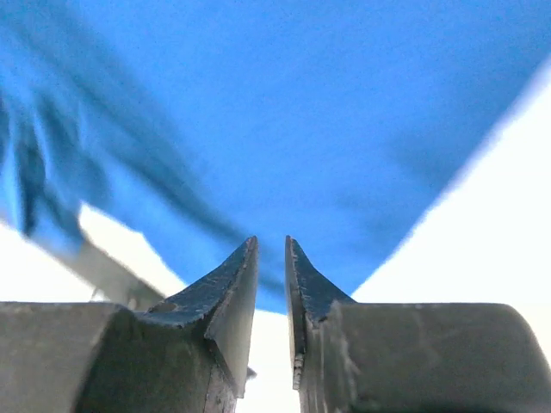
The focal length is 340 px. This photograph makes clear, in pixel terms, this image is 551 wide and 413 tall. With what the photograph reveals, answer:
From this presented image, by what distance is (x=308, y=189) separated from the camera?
261 millimetres

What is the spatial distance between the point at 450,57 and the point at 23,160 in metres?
0.38

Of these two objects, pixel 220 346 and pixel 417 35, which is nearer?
pixel 220 346

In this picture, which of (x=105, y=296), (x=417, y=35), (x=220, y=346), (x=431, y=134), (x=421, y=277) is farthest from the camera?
(x=105, y=296)

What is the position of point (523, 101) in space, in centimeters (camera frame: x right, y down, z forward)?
(13.3, -5.7, 18.5)

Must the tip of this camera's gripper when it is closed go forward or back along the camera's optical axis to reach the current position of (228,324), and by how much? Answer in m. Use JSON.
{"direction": "back", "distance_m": 0.075}

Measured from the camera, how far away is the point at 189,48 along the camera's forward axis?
0.23 metres

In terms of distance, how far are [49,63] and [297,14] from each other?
0.673ft

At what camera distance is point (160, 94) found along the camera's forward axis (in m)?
0.25

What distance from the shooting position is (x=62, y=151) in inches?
11.98

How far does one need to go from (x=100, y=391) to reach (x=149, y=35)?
0.25 meters

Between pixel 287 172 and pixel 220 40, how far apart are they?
10.1 centimetres

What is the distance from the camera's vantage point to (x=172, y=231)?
33.3 cm

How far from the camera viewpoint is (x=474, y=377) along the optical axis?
0.096 ft

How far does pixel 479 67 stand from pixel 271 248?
8.13 inches

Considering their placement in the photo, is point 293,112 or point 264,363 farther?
point 264,363

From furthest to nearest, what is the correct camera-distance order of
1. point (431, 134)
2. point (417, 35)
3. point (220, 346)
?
point (431, 134) → point (417, 35) → point (220, 346)

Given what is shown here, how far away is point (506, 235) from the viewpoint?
0.766 feet

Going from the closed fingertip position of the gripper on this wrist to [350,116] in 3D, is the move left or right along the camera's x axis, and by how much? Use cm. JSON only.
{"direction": "right", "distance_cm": 5.0}

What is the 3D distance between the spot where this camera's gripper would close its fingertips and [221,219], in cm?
16.5

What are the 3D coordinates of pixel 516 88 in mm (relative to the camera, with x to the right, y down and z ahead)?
(128, -64, 183)

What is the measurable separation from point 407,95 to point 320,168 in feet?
0.25

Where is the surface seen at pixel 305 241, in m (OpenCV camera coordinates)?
(0.020, 0.032, 0.292)

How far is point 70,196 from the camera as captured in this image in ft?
1.15

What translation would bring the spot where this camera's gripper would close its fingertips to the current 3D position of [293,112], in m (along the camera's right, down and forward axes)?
(0.013, -0.081, 0.080)

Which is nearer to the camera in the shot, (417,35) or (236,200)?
(417,35)

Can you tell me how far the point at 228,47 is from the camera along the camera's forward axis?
0.713 ft
